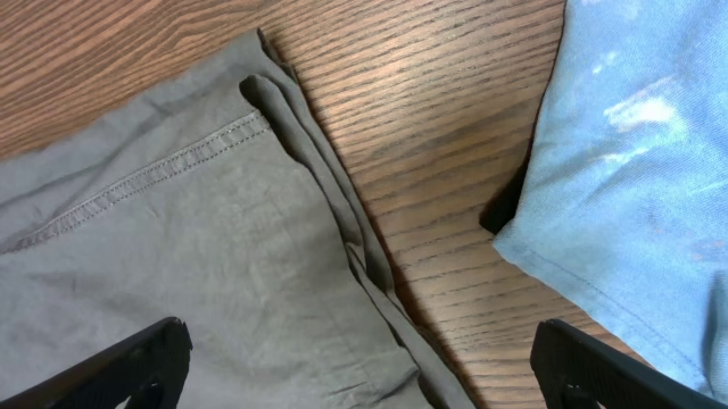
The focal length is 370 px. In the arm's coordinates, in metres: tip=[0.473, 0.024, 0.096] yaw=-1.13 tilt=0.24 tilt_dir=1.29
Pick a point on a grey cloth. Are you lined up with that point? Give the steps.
Grey cloth: pixel (183, 215)
Where the gripper would land: (397, 220)
Gap right in the picture: about -0.126 m
Gap up in the picture: about -0.006 m
Picture right, in the arm's axes = (cos(yaw), sin(yaw)) = (cos(-1.13), sin(-1.13)) = (0.427, -0.904)
Picture up, in the arm's axes = (-sin(yaw), cos(yaw)) = (0.904, 0.427)
Move = gap right * picture right + gap up * picture up = -0.126 * (0.427, -0.904) + (-0.006) * (0.904, 0.427) = (-0.059, 0.111) m
Goal = tip + move = (0.473, 0.024) + (-0.059, 0.111) = (0.414, 0.135) m
Length of the move = sqrt((-0.059)^2 + 0.111^2) = 0.126 m
Lined up (within 0.02 m)? 0.126 >= 0.02, so no
